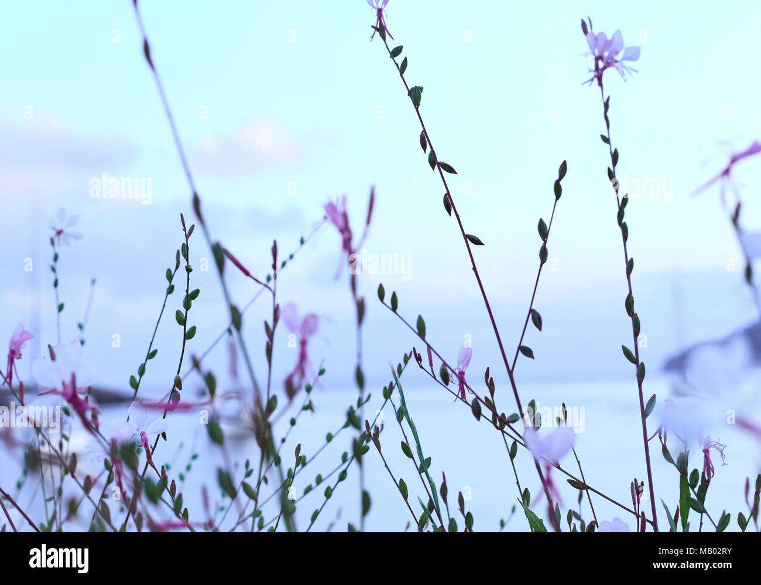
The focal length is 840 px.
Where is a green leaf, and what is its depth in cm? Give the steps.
Position in the image: (684, 500)
Edges: (682, 473), (686, 531)
Span in the image = √((686 − 682)² + (531 − 473)²) = 58 px
Physical span ≈ 3.3 cm
Distance = focal length × physical span ÷ span in the image = 840 × 3.3 ÷ 58 = 47.8 cm
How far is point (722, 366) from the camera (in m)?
0.45
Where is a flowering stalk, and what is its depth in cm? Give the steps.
Position in the image: (453, 208)
Edges: (381, 26), (556, 529)
Span in the image = √((556 − 381)² + (529 − 26)²) = 533 px
Physical span ≈ 34.3 cm
Distance = focal length × physical span ÷ span in the image = 840 × 34.3 ÷ 533 = 54.1 cm
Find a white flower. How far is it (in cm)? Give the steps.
Position in the image: (62, 367)
Edges: (32, 368), (88, 366)
Span in the image = √((88 − 32)² + (368 − 366)²) = 56 px
Physical span ≈ 2.9 cm
Distance = focal length × physical span ÷ span in the image = 840 × 2.9 ÷ 56 = 43.5 cm
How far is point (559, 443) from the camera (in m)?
0.39
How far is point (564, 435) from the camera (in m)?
0.39
